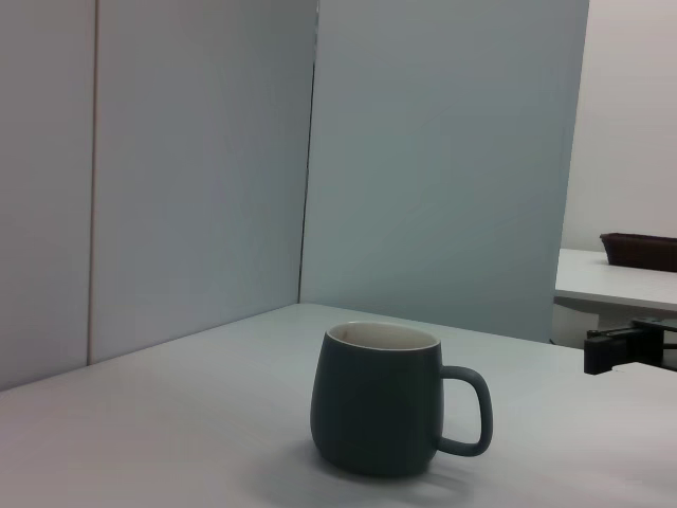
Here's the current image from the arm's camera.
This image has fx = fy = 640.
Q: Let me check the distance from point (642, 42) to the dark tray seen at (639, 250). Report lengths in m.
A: 0.849 metres
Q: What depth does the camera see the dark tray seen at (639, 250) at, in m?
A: 2.026 metres
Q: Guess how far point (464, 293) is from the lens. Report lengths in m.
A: 1.028 metres
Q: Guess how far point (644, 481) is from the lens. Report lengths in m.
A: 0.445 metres
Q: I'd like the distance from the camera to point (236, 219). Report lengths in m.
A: 0.811 metres
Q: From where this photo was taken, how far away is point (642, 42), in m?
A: 2.366 metres
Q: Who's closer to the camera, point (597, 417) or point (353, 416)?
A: Point (353, 416)
